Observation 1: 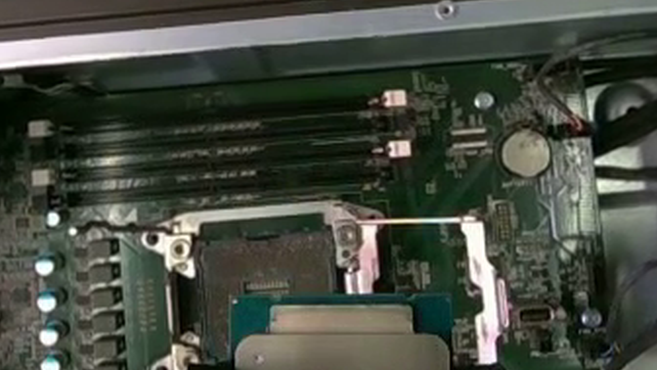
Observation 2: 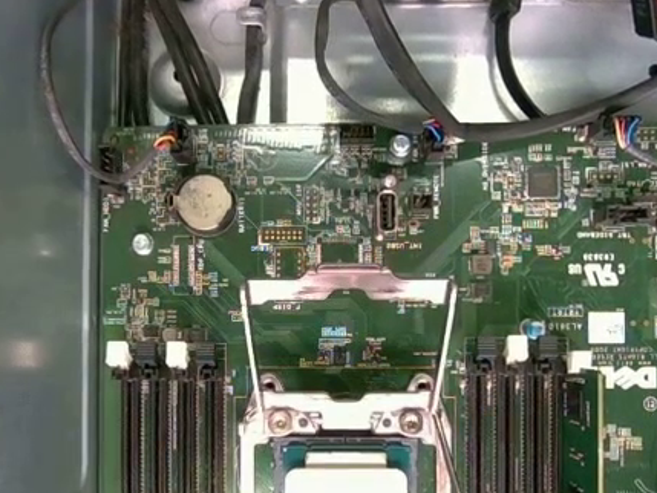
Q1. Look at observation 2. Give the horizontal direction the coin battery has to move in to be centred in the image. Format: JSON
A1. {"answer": "right"}

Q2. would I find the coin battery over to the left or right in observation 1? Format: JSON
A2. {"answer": "right"}

